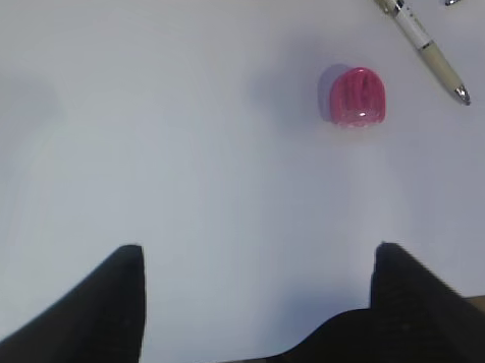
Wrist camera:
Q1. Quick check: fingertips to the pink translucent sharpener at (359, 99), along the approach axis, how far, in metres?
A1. 0.237 m

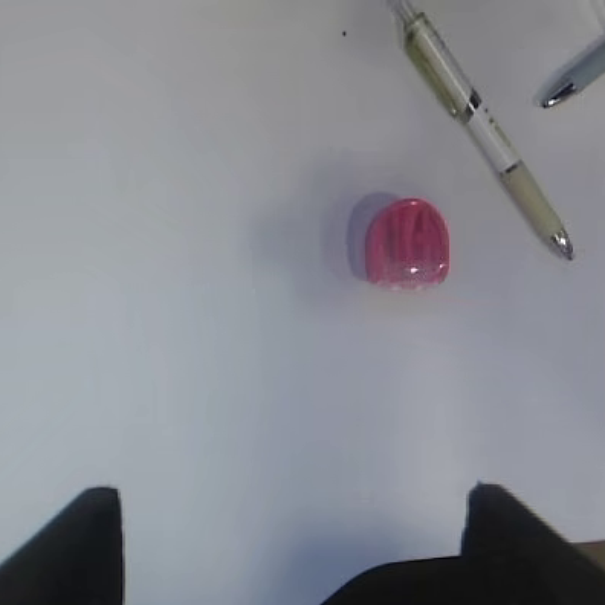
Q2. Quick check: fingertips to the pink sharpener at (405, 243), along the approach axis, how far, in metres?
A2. 0.237 m

